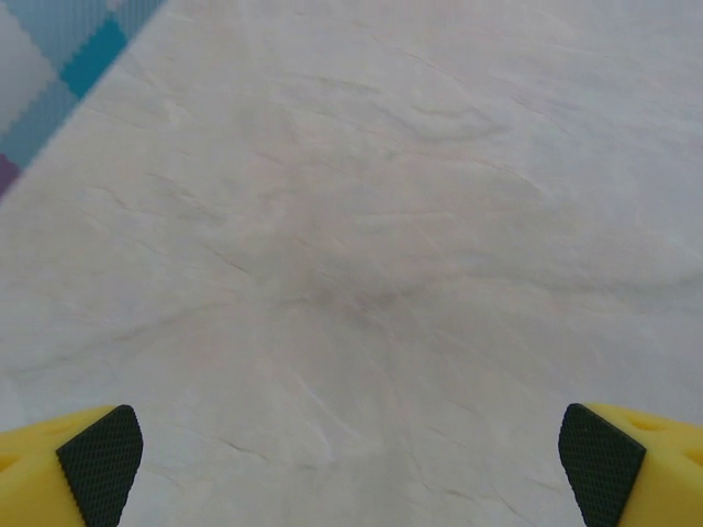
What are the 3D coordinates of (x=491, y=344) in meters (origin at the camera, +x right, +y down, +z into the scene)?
(0.081, 0.044, 0.238)

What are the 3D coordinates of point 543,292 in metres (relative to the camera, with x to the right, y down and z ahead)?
(0.114, 0.016, 0.248)

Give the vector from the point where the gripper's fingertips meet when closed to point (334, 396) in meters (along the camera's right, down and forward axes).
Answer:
(-0.007, 0.036, 0.139)

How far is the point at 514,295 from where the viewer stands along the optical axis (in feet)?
0.81

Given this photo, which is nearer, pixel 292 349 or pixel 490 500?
pixel 490 500

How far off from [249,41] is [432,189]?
21.4 cm

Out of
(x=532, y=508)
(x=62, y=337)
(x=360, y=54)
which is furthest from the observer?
(x=360, y=54)

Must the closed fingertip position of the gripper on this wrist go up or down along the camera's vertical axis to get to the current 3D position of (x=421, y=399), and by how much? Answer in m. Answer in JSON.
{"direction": "down", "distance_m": 0.036}

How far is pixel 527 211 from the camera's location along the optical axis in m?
0.27

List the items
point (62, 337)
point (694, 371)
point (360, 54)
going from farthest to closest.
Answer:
point (360, 54) > point (62, 337) > point (694, 371)

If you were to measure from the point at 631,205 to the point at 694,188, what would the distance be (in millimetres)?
44

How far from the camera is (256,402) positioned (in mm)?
234

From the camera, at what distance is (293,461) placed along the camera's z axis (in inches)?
8.62

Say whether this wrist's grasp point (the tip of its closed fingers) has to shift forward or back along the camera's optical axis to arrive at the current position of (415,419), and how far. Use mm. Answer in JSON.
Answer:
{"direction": "forward", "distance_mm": 131}

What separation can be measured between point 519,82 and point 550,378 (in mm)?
219

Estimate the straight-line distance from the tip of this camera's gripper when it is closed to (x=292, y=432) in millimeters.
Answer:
146

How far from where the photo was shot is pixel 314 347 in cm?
24.5

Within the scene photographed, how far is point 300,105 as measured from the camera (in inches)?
12.91

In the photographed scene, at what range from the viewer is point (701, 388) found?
219 mm

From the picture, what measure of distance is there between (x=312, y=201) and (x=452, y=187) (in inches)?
3.66

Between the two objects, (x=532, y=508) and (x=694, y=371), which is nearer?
(x=532, y=508)

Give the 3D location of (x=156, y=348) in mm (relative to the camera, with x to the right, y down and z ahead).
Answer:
(-110, 49, 251)

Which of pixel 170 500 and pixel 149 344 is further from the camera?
pixel 149 344

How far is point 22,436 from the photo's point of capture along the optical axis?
76mm

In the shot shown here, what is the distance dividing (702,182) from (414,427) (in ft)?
0.79

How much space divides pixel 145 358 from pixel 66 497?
19.2cm

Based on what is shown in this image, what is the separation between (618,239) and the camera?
0.849 ft
